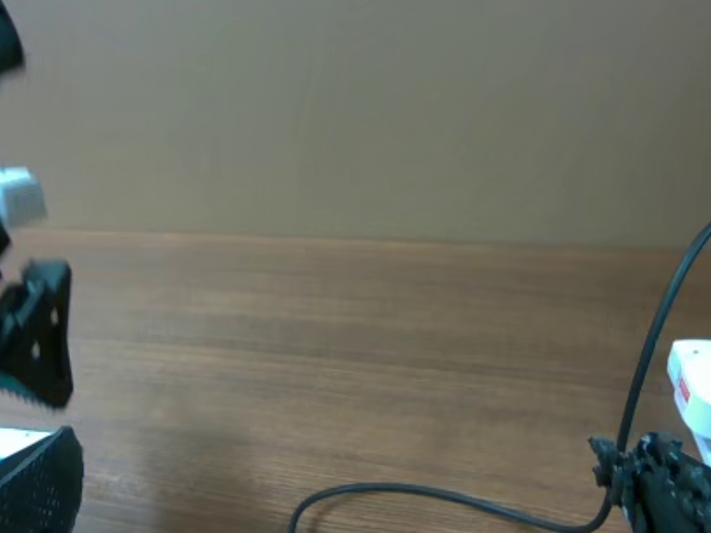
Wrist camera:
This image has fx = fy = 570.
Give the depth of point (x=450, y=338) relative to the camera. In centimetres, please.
46.3

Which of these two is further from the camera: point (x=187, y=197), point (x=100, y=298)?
point (x=187, y=197)

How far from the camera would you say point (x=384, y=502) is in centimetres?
31.5

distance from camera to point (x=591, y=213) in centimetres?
59.9

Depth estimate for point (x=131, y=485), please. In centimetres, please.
33.5

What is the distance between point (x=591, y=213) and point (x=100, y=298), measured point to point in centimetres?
51.2

